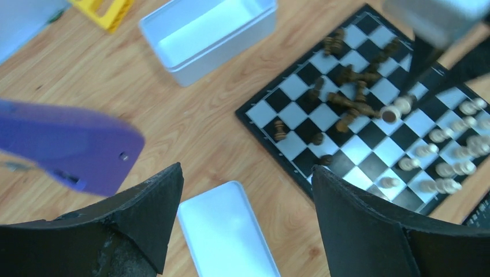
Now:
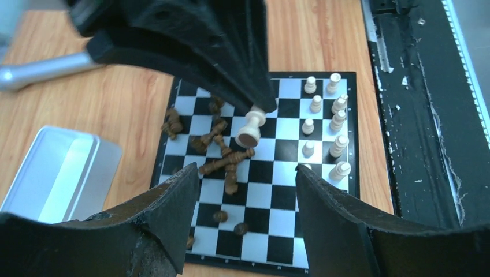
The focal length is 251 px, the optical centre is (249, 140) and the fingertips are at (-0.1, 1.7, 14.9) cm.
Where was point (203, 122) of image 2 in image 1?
[358, 61]
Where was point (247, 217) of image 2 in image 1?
[335, 156]
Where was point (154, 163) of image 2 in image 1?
[294, 61]
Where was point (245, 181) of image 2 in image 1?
[354, 131]
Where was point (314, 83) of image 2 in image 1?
[479, 108]
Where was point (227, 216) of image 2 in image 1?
[321, 143]
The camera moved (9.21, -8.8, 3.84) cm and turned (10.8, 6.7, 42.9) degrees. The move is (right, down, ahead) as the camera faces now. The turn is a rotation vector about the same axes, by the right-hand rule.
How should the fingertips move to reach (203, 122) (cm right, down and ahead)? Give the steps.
Match in image 1: (358, 61)
Lens distortion: small
Without the rotation = (358, 61) rotated by (-10.8, -6.7, -42.9) degrees = (263, 70)
Parallax in x = 263 − 203 = 60 px
Pixels from centre = 263 − 249 = 14 px
Depth = (focal length × move right − pixels from centre × move ahead) ÷ parallax = (251 × 9.21 − 14 × 3.84) ÷ 60 = (2311.71 − 53.76) ÷ 60 = 2257.95 ÷ 60 = 37.6 cm
Right of the camera = (x − centre x) × depth ÷ focal length = (203 − 249) × 37.6 ÷ 251 = -6.9 cm
Down from the camera = (y − centre y) × depth ÷ focal length = (122 − 140) × 37.6 ÷ 251 = -2.7 cm
Offset = (right, down, depth) − fingertips = (-6.9, -2.7, 37.6) − (-0.1, 1.7, 14.9) = (-6.8, -4.4, 22.7) cm
Would closing now pinch that exact spot? no
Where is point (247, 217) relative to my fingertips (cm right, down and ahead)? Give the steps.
Match in image 1: (335, 156)
Lens distortion: small
Without the rotation = (335, 156) rotated by (-10.8, -6.7, -42.9) degrees = (311, 147)
Parallax in y = 147 − 217 = -70 px
Pixels from centre = 147 − 140 = 7 px
Depth = (focal length × move down − pixels from centre × move ahead) ÷ parallax = (251 × (-8.8) − 7 × 3.84) ÷ (-70) = (-2208.8 − 26.88) ÷ (-70) = -2235.68 ÷ (-70) = 31.9 cm
Right of the camera = (x − centre x) × depth ÷ focal length = (247 − 249) × 31.9 ÷ 251 = -0.3 cm
Down from the camera = (y − centre y) × depth ÷ focal length = (217 − 140) × 31.9 ÷ 251 = 9.8 cm
Offset = (right, down, depth) − fingertips = (-0.3, 9.8, 31.9) − (-0.1, 1.7, 14.9) = (-0.2, 8.1, 17.0) cm
Would closing now pinch that exact spot? no
